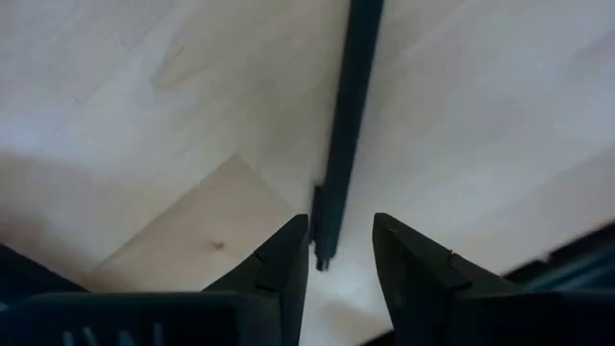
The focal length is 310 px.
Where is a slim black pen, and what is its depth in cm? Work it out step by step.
Pixel: (348, 114)
Edge pixels: (331, 131), (359, 136)
Apparent size = √((359 - 331)² + (136 - 131)²) = 28 px
Real size ≈ 1.0 cm
Depth = focal length · real size / apparent size = 310 · 1.0 / 28 = 11.1 cm
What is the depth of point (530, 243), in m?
0.16
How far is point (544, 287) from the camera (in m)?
0.17
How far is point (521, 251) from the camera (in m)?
0.16
